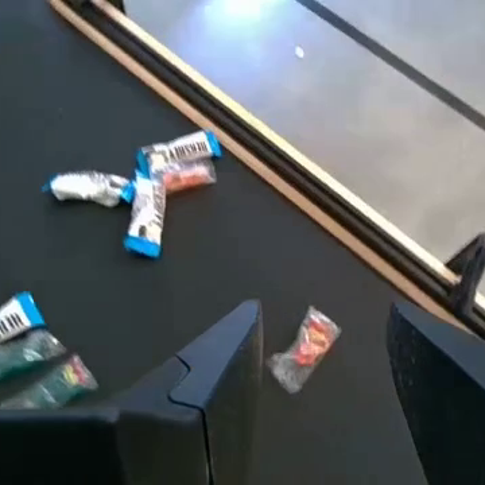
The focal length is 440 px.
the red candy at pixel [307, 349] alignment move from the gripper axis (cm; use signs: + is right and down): (0.6, 18.5)
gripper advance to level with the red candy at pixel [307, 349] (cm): 25.6
